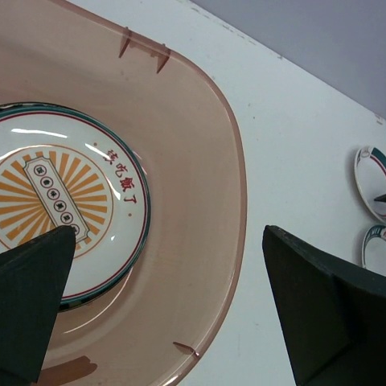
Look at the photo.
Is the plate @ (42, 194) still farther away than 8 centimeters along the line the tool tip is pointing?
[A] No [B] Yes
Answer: B
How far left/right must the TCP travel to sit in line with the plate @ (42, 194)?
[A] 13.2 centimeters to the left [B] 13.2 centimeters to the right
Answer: A
